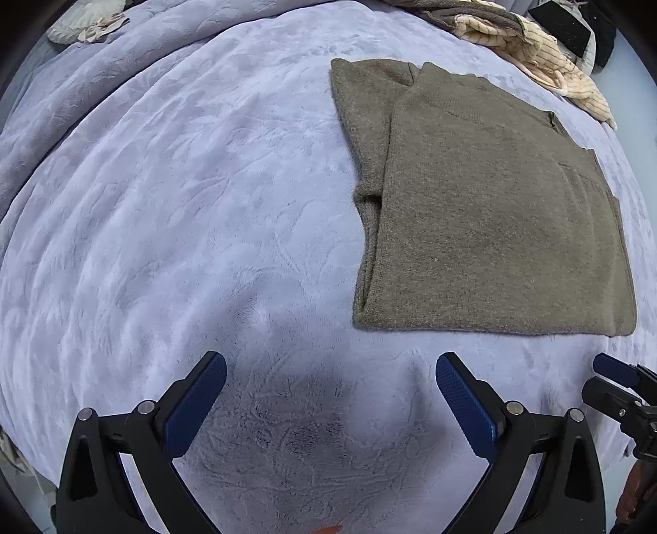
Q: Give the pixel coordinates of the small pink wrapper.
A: can't see any small pink wrapper
Q: Compute the depth of the spot at x=414, y=180 in camera coordinates. (Unit: cm) Round it. Say it as you would aloud.
A: sixteen centimetres
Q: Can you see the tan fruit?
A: no
Q: How far is the spot at x=185, y=92 from where the picture was taken in cm? Round it. Say it as you would aloud.
A: seventeen centimetres
Q: Any olive-brown knit sweater in view?
A: yes
